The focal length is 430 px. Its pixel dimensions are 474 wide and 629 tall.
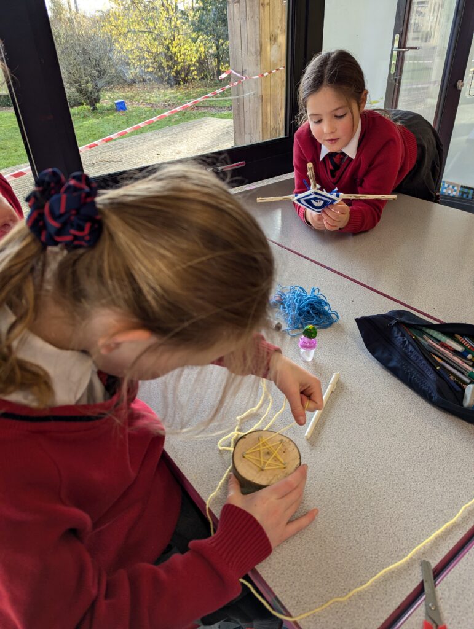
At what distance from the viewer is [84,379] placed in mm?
546

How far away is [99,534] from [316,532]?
311 millimetres

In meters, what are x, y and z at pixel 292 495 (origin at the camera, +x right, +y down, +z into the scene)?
(0.08, 0.26, 0.62)

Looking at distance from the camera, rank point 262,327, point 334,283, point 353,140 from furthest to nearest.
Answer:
point 353,140, point 334,283, point 262,327

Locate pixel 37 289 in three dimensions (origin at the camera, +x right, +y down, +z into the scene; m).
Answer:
(-0.22, -0.03, 0.47)

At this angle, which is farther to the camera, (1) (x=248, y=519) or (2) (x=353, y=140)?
(2) (x=353, y=140)

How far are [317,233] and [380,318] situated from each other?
576 millimetres

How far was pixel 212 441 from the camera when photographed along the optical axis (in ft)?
2.42

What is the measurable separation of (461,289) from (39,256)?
100 centimetres

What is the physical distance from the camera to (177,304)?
0.46 m

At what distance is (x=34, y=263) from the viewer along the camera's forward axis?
0.47m

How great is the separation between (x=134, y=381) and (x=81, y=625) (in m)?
0.29

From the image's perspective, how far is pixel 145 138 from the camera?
1648 millimetres

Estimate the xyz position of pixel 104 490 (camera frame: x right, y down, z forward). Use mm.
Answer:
(-178, 238, 584)

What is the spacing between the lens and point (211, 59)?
1667mm

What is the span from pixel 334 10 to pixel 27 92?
5.50 feet

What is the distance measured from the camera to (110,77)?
1431mm

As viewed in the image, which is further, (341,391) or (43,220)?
(341,391)

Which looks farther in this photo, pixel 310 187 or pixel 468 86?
pixel 468 86

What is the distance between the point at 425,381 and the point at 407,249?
60cm

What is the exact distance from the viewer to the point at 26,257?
18.4 inches

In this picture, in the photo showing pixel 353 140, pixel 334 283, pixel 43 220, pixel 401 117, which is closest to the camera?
pixel 43 220

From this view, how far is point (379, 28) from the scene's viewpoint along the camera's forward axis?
2625 mm
